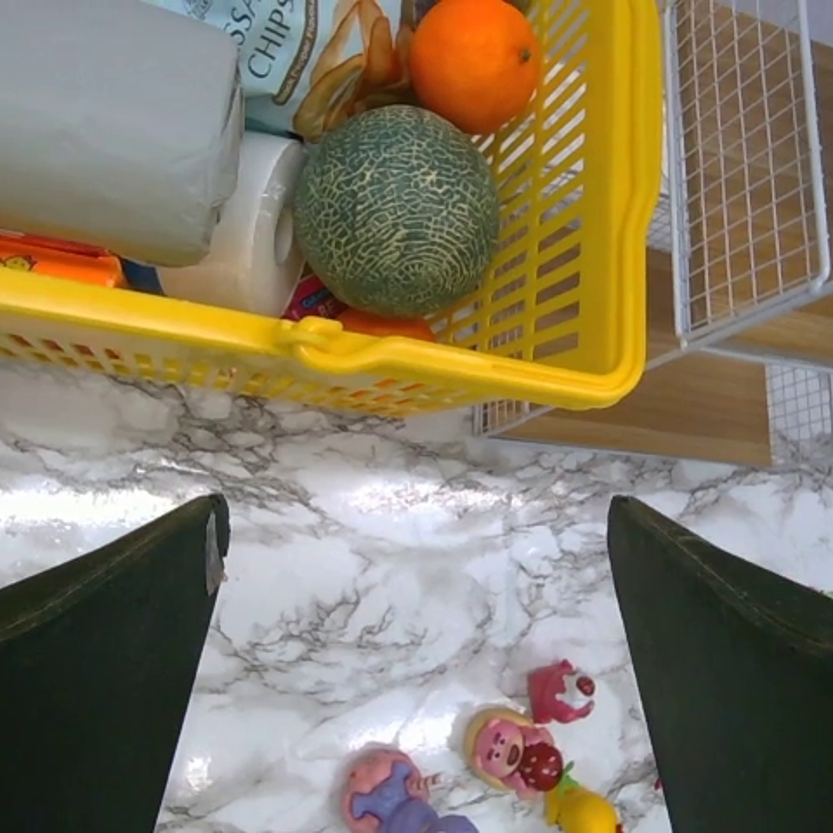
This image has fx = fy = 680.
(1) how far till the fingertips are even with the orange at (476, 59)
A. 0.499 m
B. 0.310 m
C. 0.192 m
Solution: B.
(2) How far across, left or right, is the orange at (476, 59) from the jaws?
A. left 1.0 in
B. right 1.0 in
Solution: B.
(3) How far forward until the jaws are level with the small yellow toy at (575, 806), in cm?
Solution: 1.7 cm
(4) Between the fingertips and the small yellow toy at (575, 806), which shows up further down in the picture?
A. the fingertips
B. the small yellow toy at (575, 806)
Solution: B.
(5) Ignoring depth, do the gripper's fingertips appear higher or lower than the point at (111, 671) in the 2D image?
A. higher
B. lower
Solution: A.
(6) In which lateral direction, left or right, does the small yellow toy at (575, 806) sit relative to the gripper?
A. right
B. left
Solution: A.
